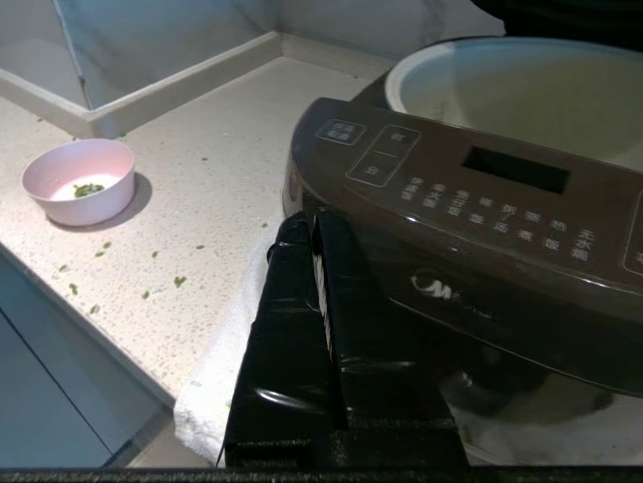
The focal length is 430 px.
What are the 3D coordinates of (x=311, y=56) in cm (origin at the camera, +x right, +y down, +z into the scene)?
(-2.1, -33.9, 78.6)

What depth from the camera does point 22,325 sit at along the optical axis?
614 millimetres

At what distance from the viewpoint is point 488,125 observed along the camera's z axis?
1.443ft

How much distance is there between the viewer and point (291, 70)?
768 millimetres

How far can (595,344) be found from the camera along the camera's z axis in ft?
0.547

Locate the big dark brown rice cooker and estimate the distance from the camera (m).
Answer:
(495, 221), 0.180 m

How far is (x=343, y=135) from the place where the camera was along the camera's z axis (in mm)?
228

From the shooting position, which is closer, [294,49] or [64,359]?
[64,359]

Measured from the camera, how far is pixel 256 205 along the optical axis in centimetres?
48.7

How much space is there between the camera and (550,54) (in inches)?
15.51

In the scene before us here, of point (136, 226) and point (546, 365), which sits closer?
point (546, 365)

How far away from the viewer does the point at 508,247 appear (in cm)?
17.1

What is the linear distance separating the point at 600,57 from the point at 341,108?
0.271m

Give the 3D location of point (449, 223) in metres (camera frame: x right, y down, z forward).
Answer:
(0.052, -0.007, 0.182)

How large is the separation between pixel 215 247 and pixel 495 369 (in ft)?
1.003

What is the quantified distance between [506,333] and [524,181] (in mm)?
67

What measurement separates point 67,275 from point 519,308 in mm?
397

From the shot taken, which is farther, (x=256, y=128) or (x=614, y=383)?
(x=256, y=128)
